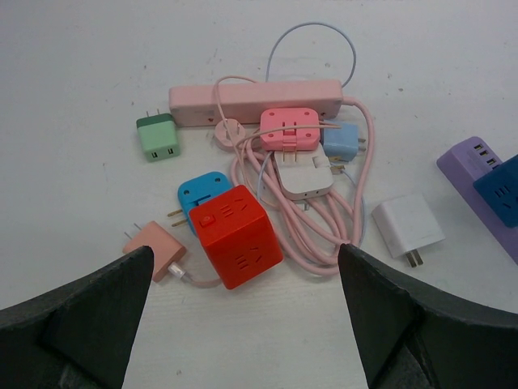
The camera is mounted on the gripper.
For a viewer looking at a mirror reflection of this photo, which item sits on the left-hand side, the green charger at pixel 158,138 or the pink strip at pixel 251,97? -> The pink strip.
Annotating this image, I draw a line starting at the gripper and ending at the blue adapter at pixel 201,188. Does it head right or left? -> Left.
